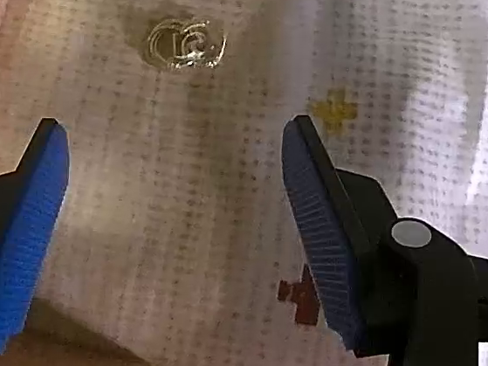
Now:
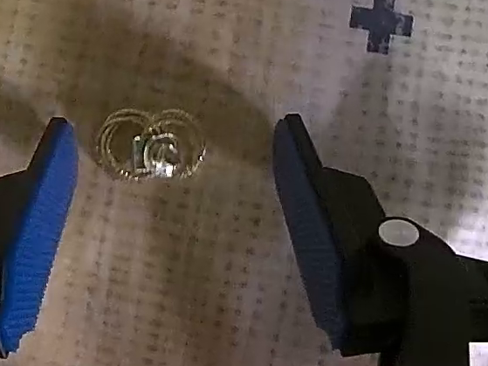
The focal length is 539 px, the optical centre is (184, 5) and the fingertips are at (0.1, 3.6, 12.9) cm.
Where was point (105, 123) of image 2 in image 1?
[152, 31]
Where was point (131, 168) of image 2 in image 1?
[173, 56]
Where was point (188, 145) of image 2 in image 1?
[212, 41]
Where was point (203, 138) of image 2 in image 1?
[223, 37]
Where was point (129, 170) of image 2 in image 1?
[172, 59]
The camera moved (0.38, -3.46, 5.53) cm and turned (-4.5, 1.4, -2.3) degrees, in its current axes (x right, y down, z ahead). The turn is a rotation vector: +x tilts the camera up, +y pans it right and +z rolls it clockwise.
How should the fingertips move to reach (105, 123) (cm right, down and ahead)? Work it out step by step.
In image 1: (152, 31)
Lens distortion: small
Corrected for the turn = (152, 31) rotated by (4.5, -1.4, 2.3) degrees = (139, -13)
Disparity in y = -13 - 123 = -136 px
Pixels from centre = -13 - 5 = -18 px
Depth = (focal length · move down - pixels from centre · move ahead) / disparity = (539 · (-3.46) - (-18) · 5.53) / (-136) = (-1864.94 - (-99.54)) / (-136) = -1765.4 / (-136) = 13.0 cm
Right of the camera = (x - centre x) · depth / focal length = (105 - 184) · 13.0 / 539 = -1.9 cm
Down from the camera = (y - centre y) · depth / focal length = (123 - 5) · 13.0 / 539 = 2.8 cm
Offset = (right, down, depth) - fingertips = (-1.9, 2.8, 13.0) - (0.1, 3.6, 12.9) = (-2.0, -0.8, 0.1) cm
Would closing now pinch that exact spot? maybe
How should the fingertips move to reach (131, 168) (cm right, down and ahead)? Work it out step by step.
In image 1: (173, 56)
Lens distortion: small
Corrected for the turn = (173, 56) rotated by (4.5, -1.4, 2.3) degrees = (159, 13)
Disparity in y = 13 - 168 = -155 px
Pixels from centre = 13 - 5 = 8 px
Depth = (focal length · move down - pixels from centre · move ahead) / disparity = (539 · (-3.46) - 8 · 5.53) / (-155) = (-1864.94 - 44.24) / (-155) = -1909.18 / (-155) = 12.3 cm
Right of the camera ≈ -1.3 cm
Down from the camera ≈ 3.9 cm
Offset = (right, down, depth) - fingertips = (-1.3, 3.9, 12.3) - (0.1, 3.6, 12.9) = (-1.4, 0.3, -0.6) cm
Would closing now pinch that exact spot? yes
